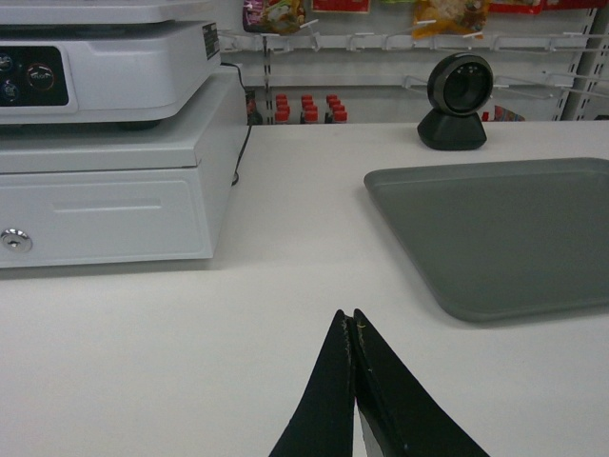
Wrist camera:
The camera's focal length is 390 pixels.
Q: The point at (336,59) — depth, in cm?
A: 108.7cm.
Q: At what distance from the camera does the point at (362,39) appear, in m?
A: 1.049m.
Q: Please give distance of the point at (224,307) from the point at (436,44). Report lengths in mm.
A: 1049mm.
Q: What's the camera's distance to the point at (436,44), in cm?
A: 105.8cm.
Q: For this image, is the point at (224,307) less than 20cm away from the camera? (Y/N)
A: N.
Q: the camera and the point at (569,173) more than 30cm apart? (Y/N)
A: Y.
